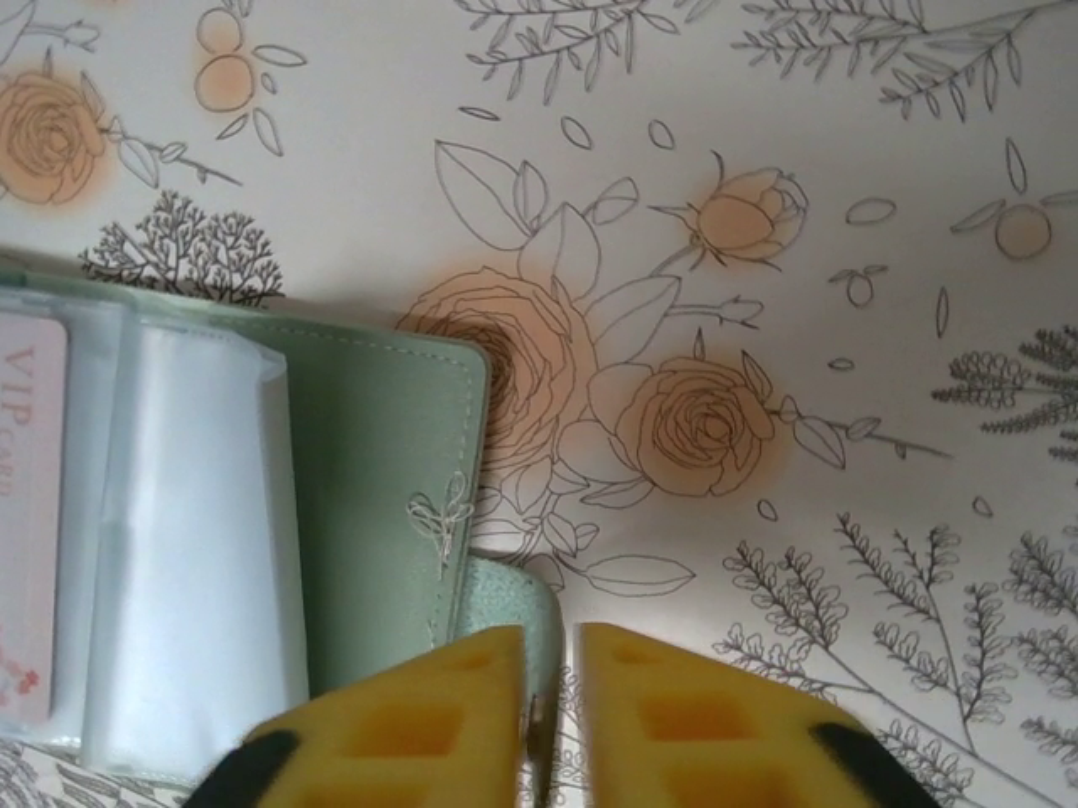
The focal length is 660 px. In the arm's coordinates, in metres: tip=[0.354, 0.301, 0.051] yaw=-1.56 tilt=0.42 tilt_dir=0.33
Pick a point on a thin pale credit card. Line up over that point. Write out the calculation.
Thin pale credit card: pixel (31, 340)
Spot straight below the gripper: (575, 578)
Offset right in the picture ≈ -0.105 m
Offset up in the picture ≈ 0.048 m
Picture right, in the arm's axes = (cos(yaw), sin(yaw)) = (cos(-1.56), sin(-1.56)) = (0.011, -1.000)
Picture up, in the arm's axes = (-sin(yaw), cos(yaw)) = (1.000, 0.011)
Move = offset right · picture right + offset up · picture up = -0.105 · (0.011, -1.000) + 0.048 · (1.000, 0.011) = (0.047, 0.106) m
New position = tip + move = (0.354, 0.301) + (0.047, 0.106) = (0.401, 0.407) m
Length of the move = √(0.047² + 0.106²) = 0.116 m
Already lined up (within 0.02 m)? 0.116 ≥ 0.02, so no
